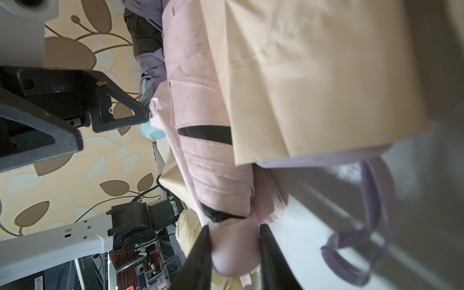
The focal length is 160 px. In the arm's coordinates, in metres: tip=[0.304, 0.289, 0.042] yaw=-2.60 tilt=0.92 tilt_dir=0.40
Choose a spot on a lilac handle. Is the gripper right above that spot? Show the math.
Lilac handle: pixel (377, 188)
Where the gripper would land: (267, 213)
Offset right in the picture ≈ 0.048 m
Offset up in the picture ≈ 0.039 m
Picture right, in the arm's axes = (cos(yaw), sin(yaw)) = (cos(-2.60), sin(-2.60)) = (-0.857, -0.516)
Picture up, in the arm's axes = (-sin(yaw), cos(yaw)) = (0.516, -0.857)
Move = offset right × picture right + offset up × picture up = 0.048 × (-0.857, -0.516) + 0.039 × (0.516, -0.857) = (-0.021, -0.058) m
New position = tip + move = (0.304, 0.289) + (-0.021, -0.058) = (0.283, 0.231) m
Length of the move = √((-0.021)² + (-0.058)²) = 0.062 m
Lined up (within 0.02 m)? 0.062 ≥ 0.02, so no
